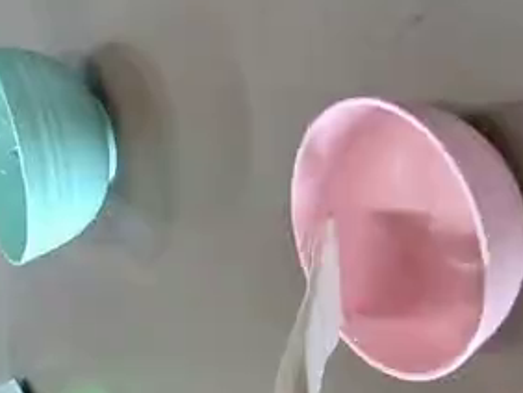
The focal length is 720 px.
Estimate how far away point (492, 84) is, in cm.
30.8
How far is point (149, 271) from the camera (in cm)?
65.9
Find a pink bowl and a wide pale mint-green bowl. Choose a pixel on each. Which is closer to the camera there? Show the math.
Pink bowl: pixel (423, 204), depth: about 33.7 cm
Wide pale mint-green bowl: pixel (39, 145), depth: about 56.5 cm
Compare the depths: 33.7 < 56.5
Answer: pink bowl
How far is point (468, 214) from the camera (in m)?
0.321
